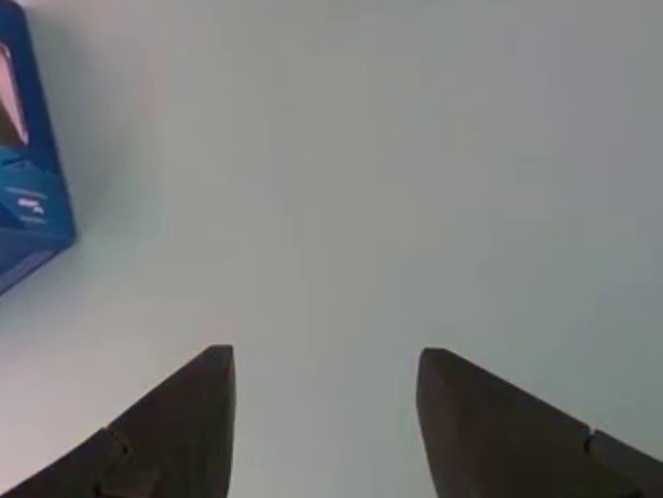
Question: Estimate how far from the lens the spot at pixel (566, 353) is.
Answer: 28.1 cm

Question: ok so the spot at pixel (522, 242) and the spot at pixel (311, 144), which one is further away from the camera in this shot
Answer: the spot at pixel (311, 144)

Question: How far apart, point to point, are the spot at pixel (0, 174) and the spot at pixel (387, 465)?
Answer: 27.8 cm

